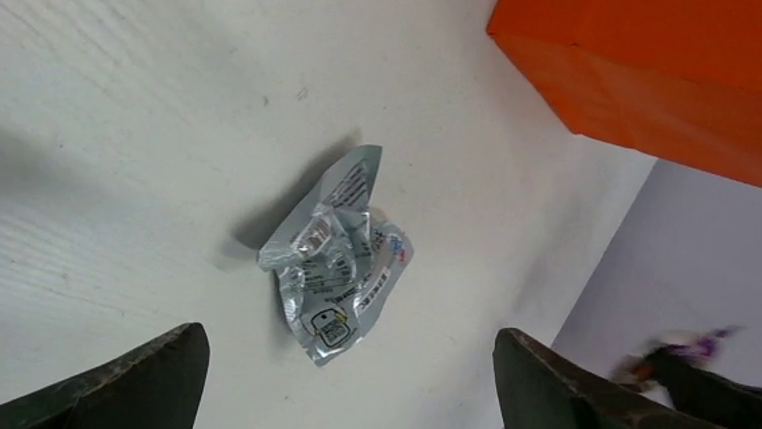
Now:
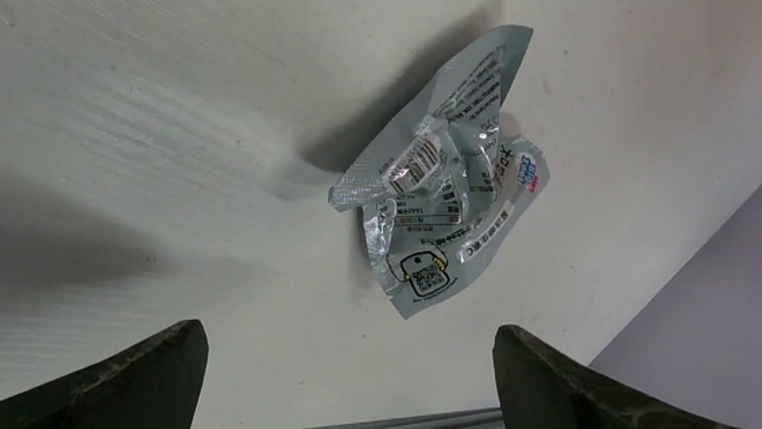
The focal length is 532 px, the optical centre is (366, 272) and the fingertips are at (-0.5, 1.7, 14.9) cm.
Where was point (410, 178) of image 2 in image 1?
[312, 246]
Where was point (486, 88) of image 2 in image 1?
[357, 185]
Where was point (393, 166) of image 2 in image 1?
[299, 237]
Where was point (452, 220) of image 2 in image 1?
[345, 281]
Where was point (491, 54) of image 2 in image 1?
[358, 164]
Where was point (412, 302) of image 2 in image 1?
[323, 353]
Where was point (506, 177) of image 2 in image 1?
[381, 251]
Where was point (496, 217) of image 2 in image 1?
[378, 278]
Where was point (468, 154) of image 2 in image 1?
[351, 230]
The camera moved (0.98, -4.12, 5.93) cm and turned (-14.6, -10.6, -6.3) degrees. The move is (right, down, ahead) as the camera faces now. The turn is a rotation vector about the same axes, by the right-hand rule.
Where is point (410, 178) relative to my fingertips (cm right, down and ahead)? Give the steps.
In image 1: (312, 246)
Lens distortion: small
With the camera's turn undone = (312, 246) rotated by (14.6, 10.6, 6.3) degrees = (422, 105)
Shift in y = 105 - 178 = -73 px
Pixels from centre = 105 - 272 = -167 px
Depth = (focal length × move down - pixels from centre × move ahead) / shift = (532 × (-4.12) - (-167) × 5.93) / (-73) = (-2191.84 - (-990.31)) / (-73) = -1201.53 / (-73) = 16.5 cm
Right of the camera = (x - centre x) × depth / focal length = (410 - 366) × 16.5 / 532 = 1.4 cm
Down from the camera = (y - centre y) × depth / focal length = (178 - 272) × 16.5 / 532 = -2.9 cm
From the fingertips = (right, down, depth) - fingertips = (1.4, -2.9, 16.5) - (-0.5, 1.7, 14.9) = (1.9, -4.6, 1.6) cm
Would closing now pinch that exact spot? no
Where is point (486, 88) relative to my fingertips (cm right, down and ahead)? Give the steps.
In image 1: (357, 185)
Lens distortion: small
With the camera's turn undone = (357, 185) rotated by (14.6, 10.6, 6.3) degrees = (479, 39)
Shift in y = 39 - 88 = -49 px
Pixels from centre = 39 - 272 = -233 px
Depth = (focal length × move down - pixels from centre × move ahead) / shift = (532 × (-4.12) - (-233) × 5.93) / (-49) = (-2191.84 - (-1381.69)) / (-49) = -810.15 / (-49) = 16.5 cm
Right of the camera = (x - centre x) × depth / focal length = (486 - 366) × 16.5 / 532 = 3.7 cm
Down from the camera = (y - centre y) × depth / focal length = (88 - 272) × 16.5 / 532 = -5.7 cm
From the fingertips = (right, down, depth) - fingertips = (3.7, -5.7, 16.5) - (-0.5, 1.7, 14.9) = (4.2, -7.4, 1.6) cm
Would closing now pinch that exact spot? no
